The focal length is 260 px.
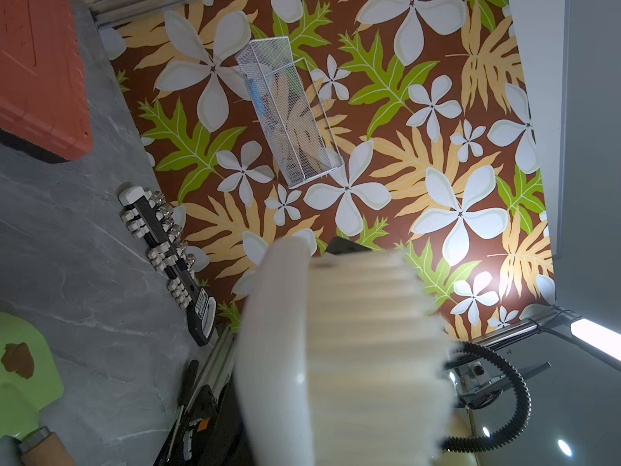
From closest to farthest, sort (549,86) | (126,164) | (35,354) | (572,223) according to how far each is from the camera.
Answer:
(35,354) < (126,164) < (549,86) < (572,223)

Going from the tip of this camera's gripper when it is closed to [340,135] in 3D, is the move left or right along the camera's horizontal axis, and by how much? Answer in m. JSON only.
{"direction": "right", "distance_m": 0.075}

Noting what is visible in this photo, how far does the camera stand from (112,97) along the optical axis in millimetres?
517

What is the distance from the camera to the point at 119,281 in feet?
1.304

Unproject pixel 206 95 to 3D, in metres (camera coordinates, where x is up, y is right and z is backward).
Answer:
(0.310, -0.248, -0.637)

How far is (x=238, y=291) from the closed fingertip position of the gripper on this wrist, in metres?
0.652

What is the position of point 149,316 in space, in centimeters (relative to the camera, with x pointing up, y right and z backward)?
(-12.8, -26.1, -43.7)

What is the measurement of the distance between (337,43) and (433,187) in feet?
1.365

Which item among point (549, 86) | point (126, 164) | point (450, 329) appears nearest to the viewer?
point (126, 164)

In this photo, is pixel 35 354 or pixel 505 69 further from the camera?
pixel 505 69

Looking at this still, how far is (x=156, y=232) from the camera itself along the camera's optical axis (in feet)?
1.624

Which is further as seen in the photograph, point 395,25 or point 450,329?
point 450,329

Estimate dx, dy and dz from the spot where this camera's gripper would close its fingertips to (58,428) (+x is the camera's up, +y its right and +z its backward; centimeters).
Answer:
(-12.8, -24.9, -16.9)

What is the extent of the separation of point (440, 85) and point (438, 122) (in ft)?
0.277

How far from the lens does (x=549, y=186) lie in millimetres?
913

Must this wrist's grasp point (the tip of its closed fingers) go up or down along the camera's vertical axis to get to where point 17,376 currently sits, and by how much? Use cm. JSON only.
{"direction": "down", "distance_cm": 6.9}

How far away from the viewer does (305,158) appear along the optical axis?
65.1 cm

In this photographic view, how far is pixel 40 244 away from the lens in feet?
0.989

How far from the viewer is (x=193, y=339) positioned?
1.771ft

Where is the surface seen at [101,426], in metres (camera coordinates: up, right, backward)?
(-0.204, -0.235, -0.305)

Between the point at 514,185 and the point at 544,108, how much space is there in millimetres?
369

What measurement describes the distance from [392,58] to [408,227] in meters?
0.401

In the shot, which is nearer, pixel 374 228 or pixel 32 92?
pixel 32 92

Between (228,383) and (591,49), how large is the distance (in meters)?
1.273

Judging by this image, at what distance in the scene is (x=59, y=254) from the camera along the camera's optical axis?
0.319m

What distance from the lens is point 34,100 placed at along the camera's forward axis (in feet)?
0.923

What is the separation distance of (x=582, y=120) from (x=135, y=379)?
1.384 m
